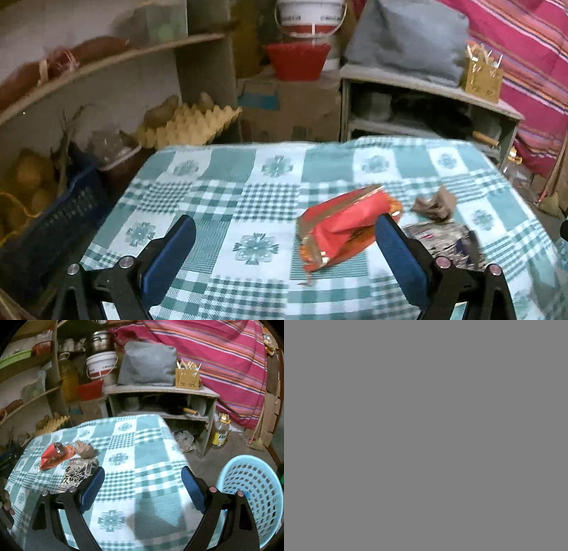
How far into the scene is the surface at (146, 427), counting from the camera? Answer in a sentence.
It's roughly 36.6 centimetres from the lens.

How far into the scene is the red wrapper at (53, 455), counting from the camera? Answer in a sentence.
It's roughly 23.3 centimetres from the lens.

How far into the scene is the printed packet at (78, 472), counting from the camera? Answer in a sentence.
It's roughly 21.6 centimetres from the lens.

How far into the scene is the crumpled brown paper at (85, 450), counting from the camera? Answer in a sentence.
It's roughly 24.9 centimetres from the lens.

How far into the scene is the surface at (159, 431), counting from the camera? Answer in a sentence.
It's roughly 34.0 centimetres from the lens.

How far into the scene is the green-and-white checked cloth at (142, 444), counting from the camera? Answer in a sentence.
It's roughly 29.7 centimetres from the lens.

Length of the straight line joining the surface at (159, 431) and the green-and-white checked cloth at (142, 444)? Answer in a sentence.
It comes to 8.0 centimetres.

